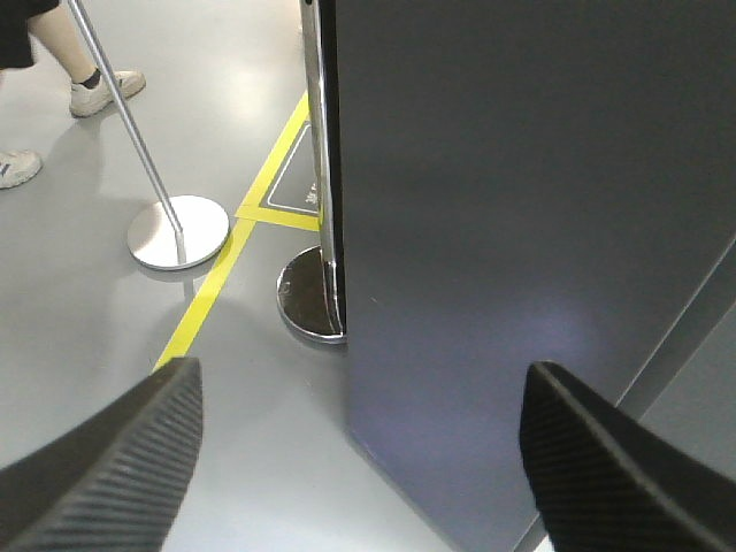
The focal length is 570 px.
which is deeper the door panel at pixel 519,253 or the grey floor at pixel 105,299
(A) the door panel (B) the grey floor
(B)
Please report the distance between the lens and point 304,323.
(A) 1.358 m (B) 2.856 m
(A)
Point 48,145 — depth?
(A) 4.475 m (B) 6.833 m (C) 1.920 m (D) 2.931 m
(C)
Depth estimate for point 188,449, please.
(A) 0.521 m (B) 0.310 m (C) 0.110 m (D) 0.185 m
(C)
Compared with point 404,45, is point 53,381 farther from the camera?
(A) Yes (B) No
(A)
What's the range from the camera to point 603,406?
(A) 0.095 m (B) 0.148 m
(A)
